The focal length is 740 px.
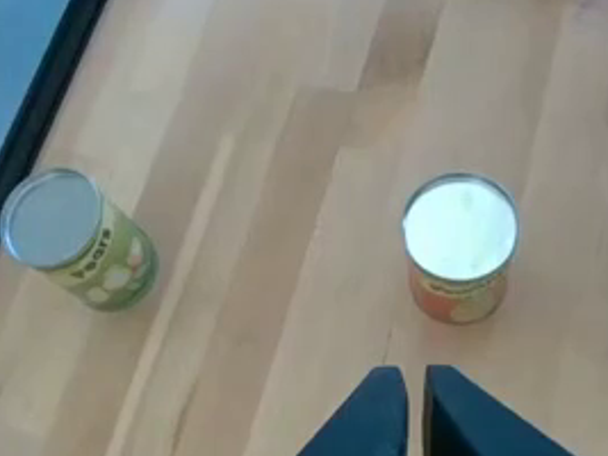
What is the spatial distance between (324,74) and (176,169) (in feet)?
0.45

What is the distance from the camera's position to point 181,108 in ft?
1.97

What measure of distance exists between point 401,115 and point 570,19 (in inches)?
5.98

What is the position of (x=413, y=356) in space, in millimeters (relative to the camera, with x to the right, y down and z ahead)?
(74, 87, 491)

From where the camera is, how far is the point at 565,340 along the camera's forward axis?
477 millimetres

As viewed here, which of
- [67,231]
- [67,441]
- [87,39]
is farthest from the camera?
[87,39]

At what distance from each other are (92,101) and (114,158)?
0.06 meters

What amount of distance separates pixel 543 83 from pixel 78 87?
14.71 inches

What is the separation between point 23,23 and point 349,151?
144.6 centimetres

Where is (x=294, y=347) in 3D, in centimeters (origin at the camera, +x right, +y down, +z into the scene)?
(-0.6, 8.3, 50.9)

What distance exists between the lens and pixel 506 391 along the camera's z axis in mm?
471

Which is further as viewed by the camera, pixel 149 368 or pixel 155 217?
pixel 155 217

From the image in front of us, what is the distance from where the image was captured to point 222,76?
607mm

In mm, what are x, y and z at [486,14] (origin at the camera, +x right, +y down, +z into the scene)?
(144, -167, 585)

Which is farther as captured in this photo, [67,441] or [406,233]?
[67,441]

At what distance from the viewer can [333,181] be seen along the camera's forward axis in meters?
0.55

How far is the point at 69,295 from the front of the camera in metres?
0.56

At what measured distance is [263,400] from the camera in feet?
1.64

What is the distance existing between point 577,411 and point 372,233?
0.18 meters

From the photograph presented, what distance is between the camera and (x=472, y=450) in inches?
2.96

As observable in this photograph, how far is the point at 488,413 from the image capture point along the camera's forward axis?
0.283ft

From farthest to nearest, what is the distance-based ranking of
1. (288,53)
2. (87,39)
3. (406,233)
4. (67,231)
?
(87,39), (288,53), (67,231), (406,233)

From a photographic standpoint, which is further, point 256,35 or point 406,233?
point 256,35
